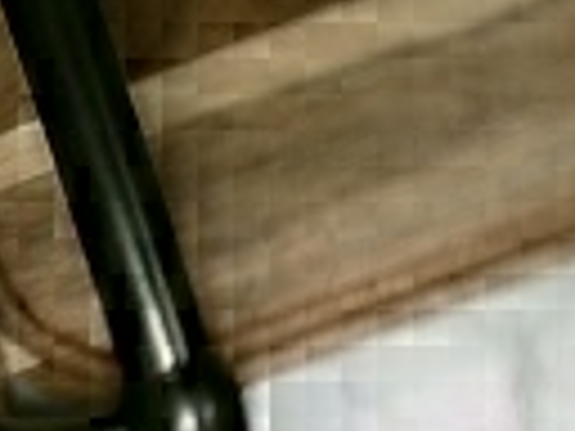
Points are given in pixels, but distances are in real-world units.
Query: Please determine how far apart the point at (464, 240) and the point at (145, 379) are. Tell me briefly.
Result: Approximately 11.1 cm.
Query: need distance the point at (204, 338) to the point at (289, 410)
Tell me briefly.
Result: Roughly 8.3 cm.
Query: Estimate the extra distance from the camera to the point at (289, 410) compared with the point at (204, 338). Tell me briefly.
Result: 7.6 cm farther.
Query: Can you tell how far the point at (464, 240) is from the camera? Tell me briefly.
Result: Depth: 38.7 cm.
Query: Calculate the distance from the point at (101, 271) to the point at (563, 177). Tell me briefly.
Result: Somewhere around 13.9 cm.
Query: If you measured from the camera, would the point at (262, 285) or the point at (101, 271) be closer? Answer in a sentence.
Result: That's the point at (101, 271).
